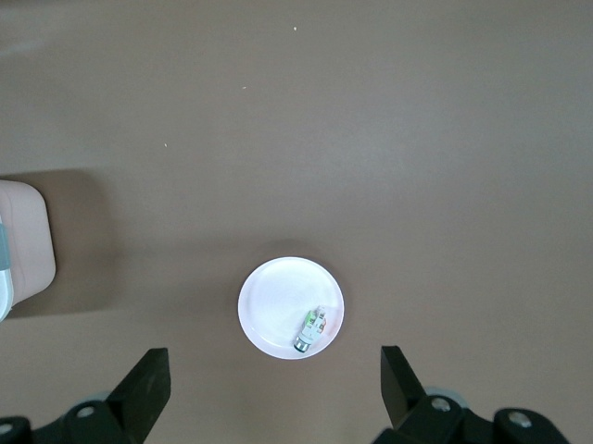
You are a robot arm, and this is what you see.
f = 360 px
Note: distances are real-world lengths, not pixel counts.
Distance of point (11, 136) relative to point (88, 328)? About 36.5 cm.
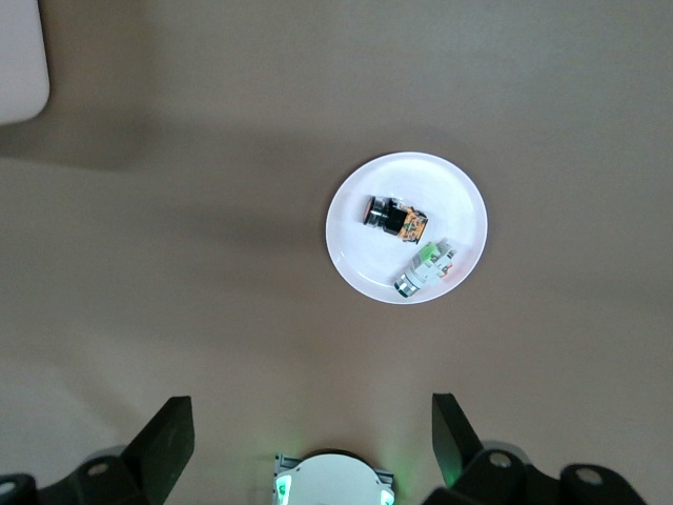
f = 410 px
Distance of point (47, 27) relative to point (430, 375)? About 60.9 cm.
